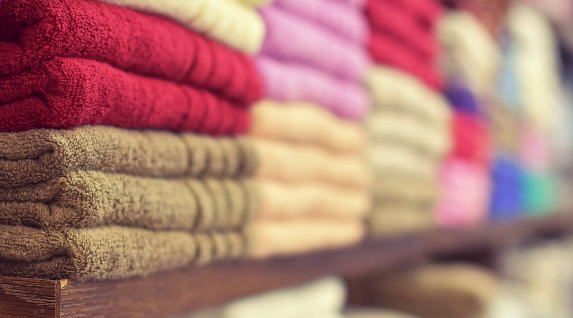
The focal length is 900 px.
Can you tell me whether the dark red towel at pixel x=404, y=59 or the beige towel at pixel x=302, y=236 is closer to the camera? The beige towel.
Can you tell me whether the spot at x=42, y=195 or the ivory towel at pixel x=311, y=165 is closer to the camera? The spot at x=42, y=195.
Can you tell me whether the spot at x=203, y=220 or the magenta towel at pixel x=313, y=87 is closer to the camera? The spot at x=203, y=220.
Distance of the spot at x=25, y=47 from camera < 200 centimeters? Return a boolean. true
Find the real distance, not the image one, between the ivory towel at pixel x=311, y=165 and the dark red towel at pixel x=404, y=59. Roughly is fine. Around 40 centimeters.
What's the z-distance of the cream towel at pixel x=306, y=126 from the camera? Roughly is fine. Looks like 132 centimeters.
